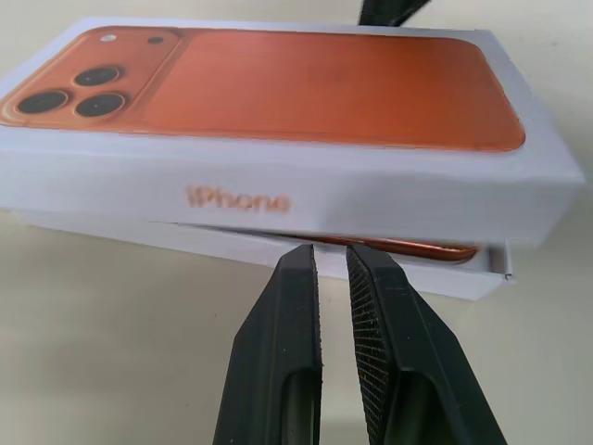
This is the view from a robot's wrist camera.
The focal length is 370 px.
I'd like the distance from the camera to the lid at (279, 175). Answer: 9.2 cm
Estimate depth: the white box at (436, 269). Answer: 12.3 cm
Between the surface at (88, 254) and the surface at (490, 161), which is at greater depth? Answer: the surface at (88, 254)
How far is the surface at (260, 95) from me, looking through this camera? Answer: 10.8 cm
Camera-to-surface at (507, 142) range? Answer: 9.7 cm
